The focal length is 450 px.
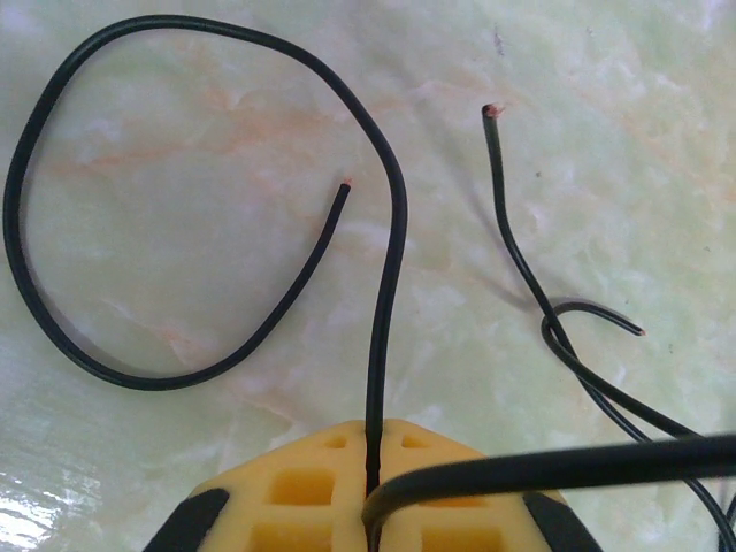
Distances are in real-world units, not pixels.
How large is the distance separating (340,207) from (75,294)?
0.075 m

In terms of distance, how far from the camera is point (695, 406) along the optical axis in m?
0.182

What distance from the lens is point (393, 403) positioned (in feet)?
0.459

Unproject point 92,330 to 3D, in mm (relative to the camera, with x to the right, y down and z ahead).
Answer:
(-71, 14, 115)

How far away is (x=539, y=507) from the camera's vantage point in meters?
0.060

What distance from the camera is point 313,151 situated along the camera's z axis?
13.8 cm

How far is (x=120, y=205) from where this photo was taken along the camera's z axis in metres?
0.119

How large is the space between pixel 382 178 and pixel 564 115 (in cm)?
8.1

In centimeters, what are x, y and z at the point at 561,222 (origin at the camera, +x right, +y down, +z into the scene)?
(7.2, -2.0, 16.7)

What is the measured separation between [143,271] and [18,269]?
1.10 inches

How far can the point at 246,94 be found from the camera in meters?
0.132

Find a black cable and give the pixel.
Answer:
[397, 230]

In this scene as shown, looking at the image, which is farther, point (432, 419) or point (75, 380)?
point (432, 419)

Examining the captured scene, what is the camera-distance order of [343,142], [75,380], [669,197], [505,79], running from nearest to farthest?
[75,380], [343,142], [505,79], [669,197]

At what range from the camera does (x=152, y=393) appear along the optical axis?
0.389 ft

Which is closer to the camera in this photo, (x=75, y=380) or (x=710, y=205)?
(x=75, y=380)

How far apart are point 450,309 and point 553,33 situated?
0.379ft

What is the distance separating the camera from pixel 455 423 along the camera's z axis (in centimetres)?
14.6
